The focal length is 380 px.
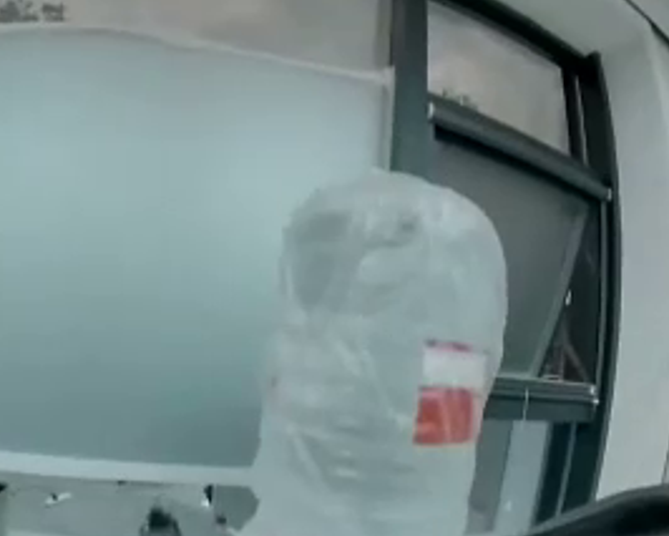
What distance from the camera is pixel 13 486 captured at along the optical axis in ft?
2.41

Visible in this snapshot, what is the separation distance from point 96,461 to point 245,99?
1043 mm

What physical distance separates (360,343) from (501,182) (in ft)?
3.83

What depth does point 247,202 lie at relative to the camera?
1.00m

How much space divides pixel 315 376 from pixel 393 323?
0.277ft

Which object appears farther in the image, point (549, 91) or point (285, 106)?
point (549, 91)

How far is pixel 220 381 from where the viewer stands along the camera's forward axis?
2.947 feet

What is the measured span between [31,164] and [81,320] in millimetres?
440

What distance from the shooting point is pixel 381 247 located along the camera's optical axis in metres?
0.34

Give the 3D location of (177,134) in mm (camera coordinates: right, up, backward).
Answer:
(-404, 365, -975)

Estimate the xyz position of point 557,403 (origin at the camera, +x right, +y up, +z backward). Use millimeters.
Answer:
(765, -423, -1132)

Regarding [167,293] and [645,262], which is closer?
[167,293]

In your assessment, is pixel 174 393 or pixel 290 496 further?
pixel 174 393

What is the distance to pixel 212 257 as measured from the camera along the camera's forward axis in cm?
94.8

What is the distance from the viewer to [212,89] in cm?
102.9

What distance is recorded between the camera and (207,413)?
0.87m

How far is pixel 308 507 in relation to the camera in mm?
302

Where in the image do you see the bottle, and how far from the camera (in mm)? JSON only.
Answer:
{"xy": [386, 366], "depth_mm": 322}
